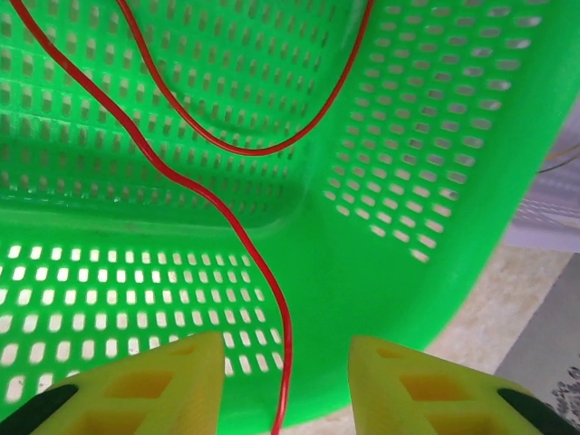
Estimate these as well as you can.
- Relative to my gripper, is the green perforated plastic basket at column 427, row 118 on the left or the right?
(A) right
(B) left
- (A) right
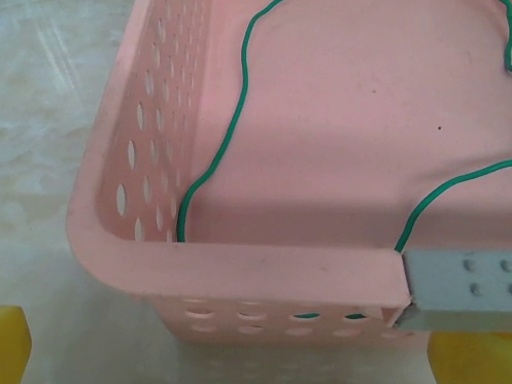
- Relative to my gripper, is the grey block at column 484, row 292 on the left or the right?
(A) left
(B) right
- (B) right
